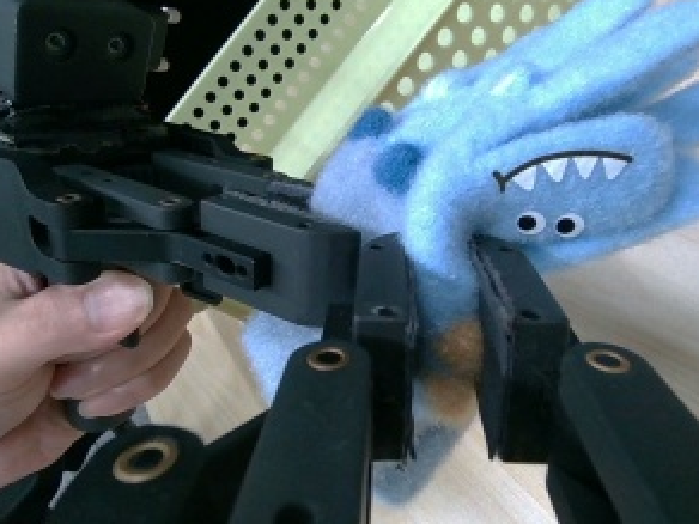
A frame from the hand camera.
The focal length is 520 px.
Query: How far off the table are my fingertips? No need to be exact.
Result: 13 centimeters
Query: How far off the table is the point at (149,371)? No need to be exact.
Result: 11 centimeters
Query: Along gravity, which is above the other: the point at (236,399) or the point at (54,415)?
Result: The point at (54,415)
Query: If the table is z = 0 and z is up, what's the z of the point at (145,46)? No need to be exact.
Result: 17 centimeters
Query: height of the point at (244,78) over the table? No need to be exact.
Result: 6 centimeters
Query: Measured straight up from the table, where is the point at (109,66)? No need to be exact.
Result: 17 centimeters
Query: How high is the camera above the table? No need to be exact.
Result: 21 centimeters
